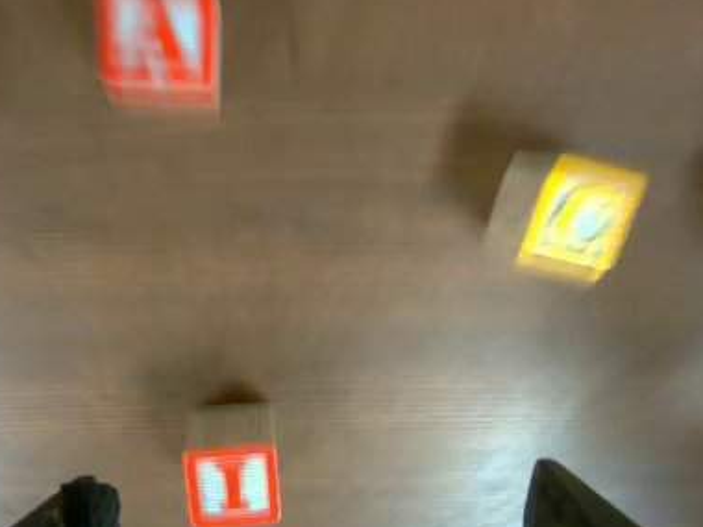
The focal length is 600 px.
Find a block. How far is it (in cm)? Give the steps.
Location: (568, 195)
Opposite edges: (497, 198), (628, 233)
Span in pixels = √((628 - 497)² + (233 - 198)²) = 136 px
True span ≈ 4.2 cm
Depth = focal length × true span / span in pixels = 600 × 4.2 / 136 = 18.5 cm
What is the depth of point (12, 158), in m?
0.190
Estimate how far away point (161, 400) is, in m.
0.217
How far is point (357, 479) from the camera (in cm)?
23.3
